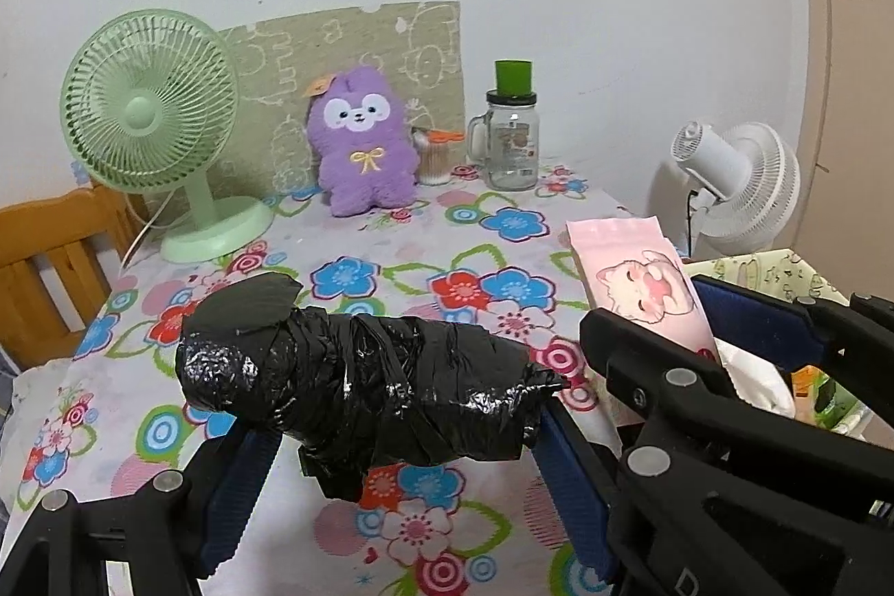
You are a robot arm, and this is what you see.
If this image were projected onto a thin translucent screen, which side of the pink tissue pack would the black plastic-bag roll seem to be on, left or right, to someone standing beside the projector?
Left.
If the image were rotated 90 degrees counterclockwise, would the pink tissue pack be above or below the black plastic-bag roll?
Above.
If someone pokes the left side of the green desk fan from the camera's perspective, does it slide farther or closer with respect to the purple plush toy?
Closer.
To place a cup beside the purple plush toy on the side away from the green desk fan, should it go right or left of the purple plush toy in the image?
Right.
